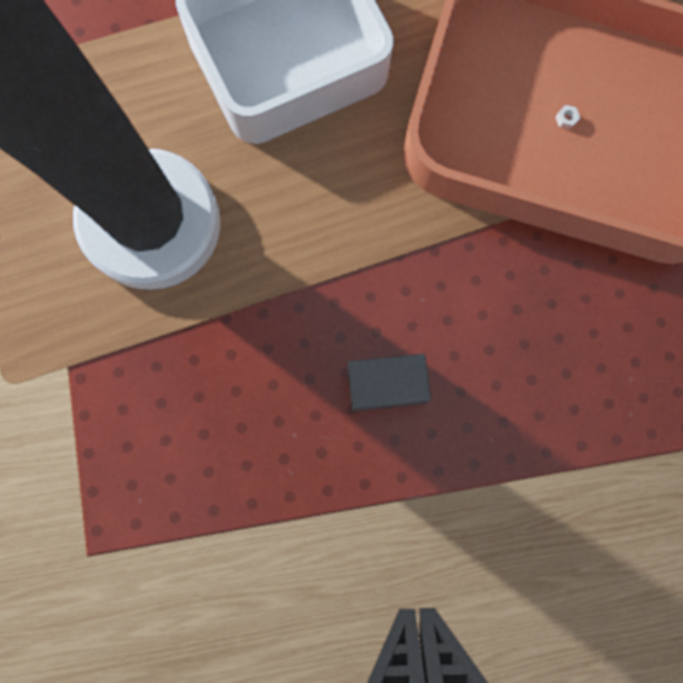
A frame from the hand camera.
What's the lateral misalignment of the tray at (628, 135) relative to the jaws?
Right 6.8 inches
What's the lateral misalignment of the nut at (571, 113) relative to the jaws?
Right 5.2 inches
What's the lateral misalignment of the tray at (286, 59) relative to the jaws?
Left 2.6 inches
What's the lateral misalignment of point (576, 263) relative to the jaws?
Right 5.2 inches
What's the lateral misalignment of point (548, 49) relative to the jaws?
Right 4.7 inches
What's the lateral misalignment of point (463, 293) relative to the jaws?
Right 2.1 inches
